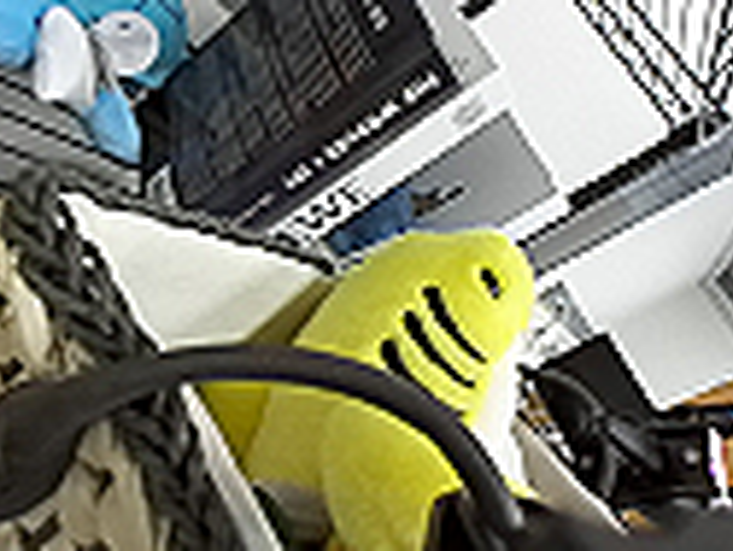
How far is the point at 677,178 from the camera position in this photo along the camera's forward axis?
176.8cm

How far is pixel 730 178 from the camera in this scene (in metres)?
2.03

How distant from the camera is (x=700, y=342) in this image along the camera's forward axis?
403.2 cm

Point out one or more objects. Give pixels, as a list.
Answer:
- basket (108, 319)
- shark (389, 366)

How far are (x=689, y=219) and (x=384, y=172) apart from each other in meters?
2.46

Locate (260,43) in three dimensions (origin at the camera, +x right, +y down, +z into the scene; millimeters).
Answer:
(-73, -161, 372)

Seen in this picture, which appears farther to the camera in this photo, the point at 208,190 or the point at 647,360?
the point at 647,360

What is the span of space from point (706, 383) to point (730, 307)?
61.9 centimetres

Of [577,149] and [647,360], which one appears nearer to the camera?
[577,149]

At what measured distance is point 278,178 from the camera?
1.138 feet

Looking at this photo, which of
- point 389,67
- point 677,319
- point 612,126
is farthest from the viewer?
point 677,319

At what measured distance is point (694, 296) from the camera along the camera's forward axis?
4.09 m

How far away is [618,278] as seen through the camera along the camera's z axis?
9.437 ft

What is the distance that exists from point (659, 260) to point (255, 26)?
3007 mm

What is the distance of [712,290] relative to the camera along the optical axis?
159.28 inches

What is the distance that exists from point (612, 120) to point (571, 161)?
0.468 feet

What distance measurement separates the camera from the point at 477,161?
1.844ft

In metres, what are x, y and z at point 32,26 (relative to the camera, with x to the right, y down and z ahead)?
(-0.198, -0.148, 0.320)
